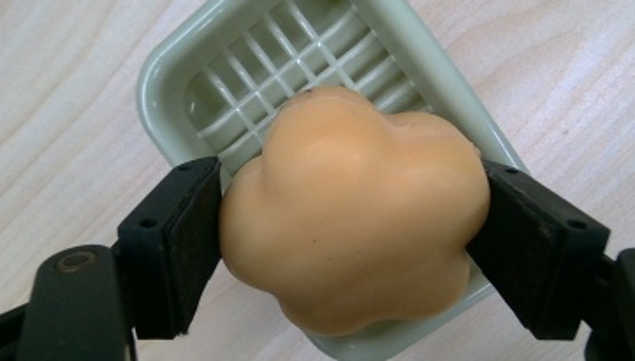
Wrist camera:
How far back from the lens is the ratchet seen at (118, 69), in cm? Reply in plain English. I'd need a view that shows the ratchet, and this one doesn't.
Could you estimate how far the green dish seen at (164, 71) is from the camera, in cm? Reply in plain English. Roughly 12 cm from the viewpoint.
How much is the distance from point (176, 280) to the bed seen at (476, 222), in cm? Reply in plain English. I don't see any bed in this image.
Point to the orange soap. (354, 229)
